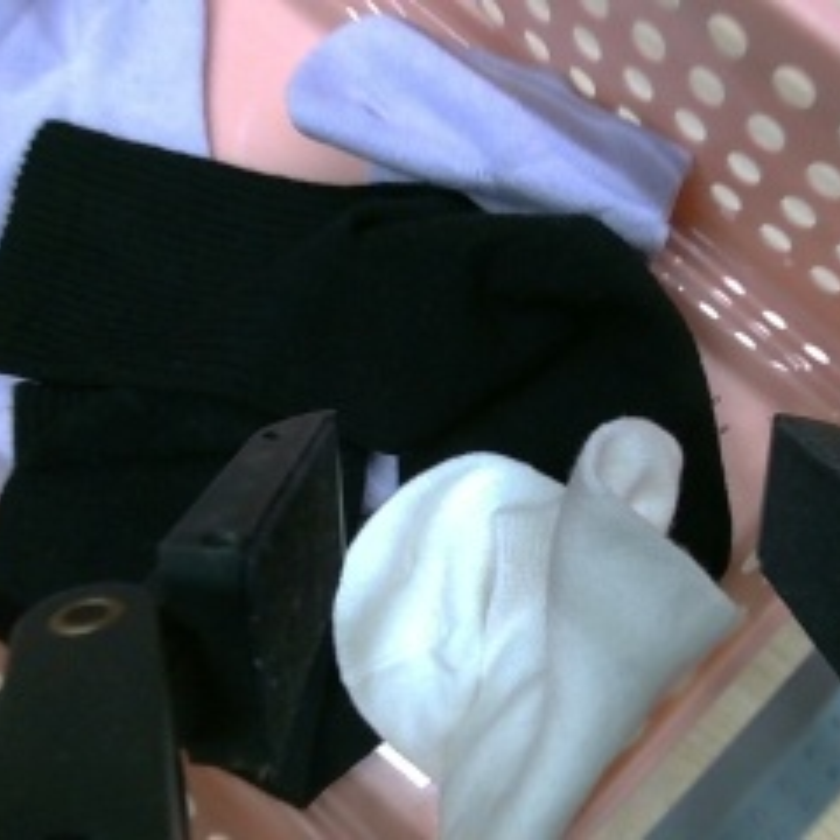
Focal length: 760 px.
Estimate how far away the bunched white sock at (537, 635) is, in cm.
15.6
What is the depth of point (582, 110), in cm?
18.1
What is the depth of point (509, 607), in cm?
16.7
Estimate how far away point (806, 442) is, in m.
0.09
